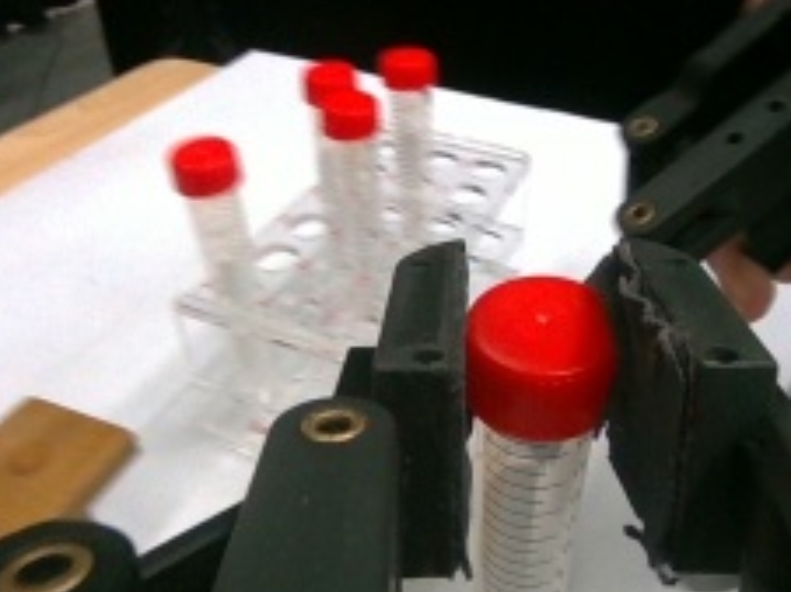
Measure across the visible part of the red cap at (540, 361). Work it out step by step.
True span ≈ 1.9 cm
Opposite edges: (540, 278), (540, 439)
Span in pixels = 439 - 278 = 161 px
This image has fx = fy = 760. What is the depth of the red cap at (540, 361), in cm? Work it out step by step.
Depth = focal length * true span / span in pixels = 760 * 1.9 / 161 = 9.0 cm
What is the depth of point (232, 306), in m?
0.261
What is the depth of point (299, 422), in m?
0.069
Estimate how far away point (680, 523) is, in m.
0.077
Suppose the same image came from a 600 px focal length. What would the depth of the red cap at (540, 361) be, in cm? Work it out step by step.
Depth = focal length * true span / span in pixels = 600 * 1.9 / 161 = 7.1 cm
